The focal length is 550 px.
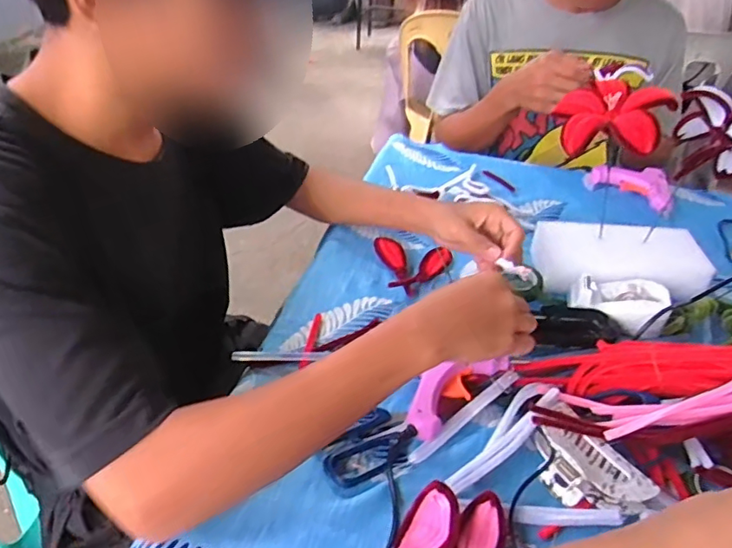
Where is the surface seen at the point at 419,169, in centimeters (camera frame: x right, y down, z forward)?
(8.7, -17.0, 89.6)

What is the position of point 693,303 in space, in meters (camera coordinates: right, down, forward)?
(0.358, 0.033, 0.604)

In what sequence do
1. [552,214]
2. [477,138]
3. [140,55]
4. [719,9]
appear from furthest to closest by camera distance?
[719,9] > [477,138] > [552,214] > [140,55]

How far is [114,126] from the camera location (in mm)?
495

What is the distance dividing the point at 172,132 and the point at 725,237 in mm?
739

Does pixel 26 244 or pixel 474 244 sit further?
pixel 474 244

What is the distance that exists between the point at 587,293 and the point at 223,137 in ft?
1.431

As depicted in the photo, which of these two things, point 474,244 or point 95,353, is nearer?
point 95,353

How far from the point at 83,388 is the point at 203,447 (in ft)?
0.306

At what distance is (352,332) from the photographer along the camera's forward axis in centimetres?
59.8

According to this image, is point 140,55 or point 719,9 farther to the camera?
point 719,9

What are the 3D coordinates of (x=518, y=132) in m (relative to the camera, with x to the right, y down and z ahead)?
(0.301, -0.280, 1.090)

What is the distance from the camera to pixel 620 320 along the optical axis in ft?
1.973

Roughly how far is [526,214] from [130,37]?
564mm

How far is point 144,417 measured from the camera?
0.390 metres

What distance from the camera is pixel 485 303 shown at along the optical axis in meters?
0.457

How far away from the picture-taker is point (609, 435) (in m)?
0.457

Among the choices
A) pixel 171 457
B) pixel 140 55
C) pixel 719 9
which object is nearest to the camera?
pixel 171 457

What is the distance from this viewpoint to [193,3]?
44.6 centimetres

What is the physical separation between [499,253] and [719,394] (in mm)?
231

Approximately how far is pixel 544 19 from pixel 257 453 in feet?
3.011

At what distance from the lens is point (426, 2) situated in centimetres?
182.8

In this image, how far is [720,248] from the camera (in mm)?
731
